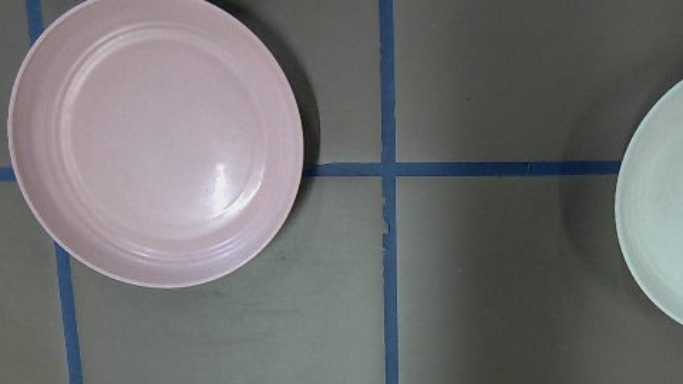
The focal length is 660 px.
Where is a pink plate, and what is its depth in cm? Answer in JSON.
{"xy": [155, 131], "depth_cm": 47.1}
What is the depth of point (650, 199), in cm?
47.3
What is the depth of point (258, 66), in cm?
45.3
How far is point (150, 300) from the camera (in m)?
0.498
